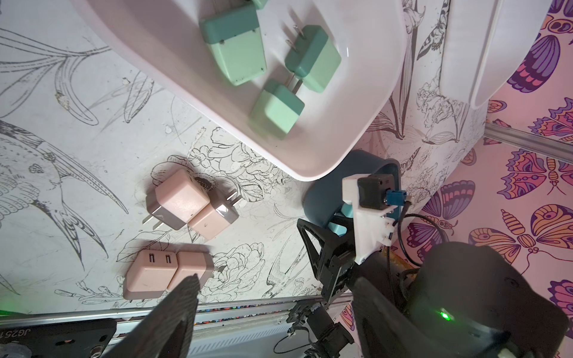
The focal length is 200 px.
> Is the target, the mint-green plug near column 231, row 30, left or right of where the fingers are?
Left.
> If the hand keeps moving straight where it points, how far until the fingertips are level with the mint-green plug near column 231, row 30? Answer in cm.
11.4 centimetres.
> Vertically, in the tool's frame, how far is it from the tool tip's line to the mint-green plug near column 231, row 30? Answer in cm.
Up by 11.1 centimetres.
